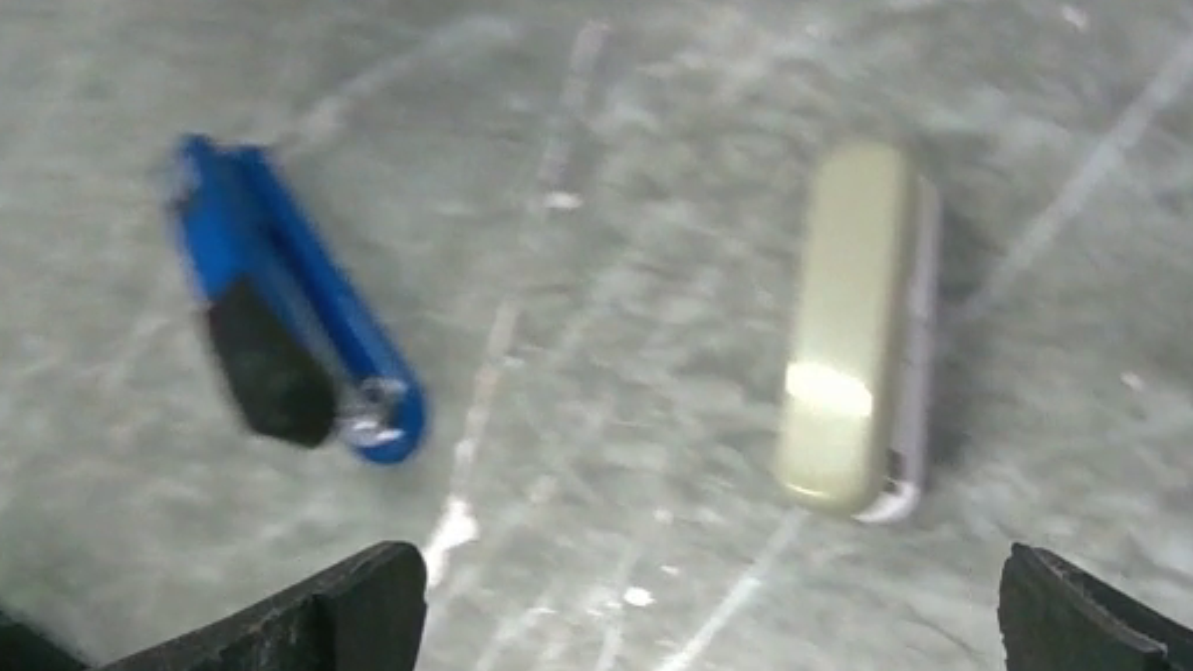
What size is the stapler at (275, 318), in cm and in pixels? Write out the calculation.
Actual span ≈ 13.8 cm
Endpoints: (171, 165), (375, 463)
Apparent span = √((375 − 171)² + (463 − 165)²) = 361 px
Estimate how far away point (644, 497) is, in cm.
34.5
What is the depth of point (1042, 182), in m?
0.298
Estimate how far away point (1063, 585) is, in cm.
11.9
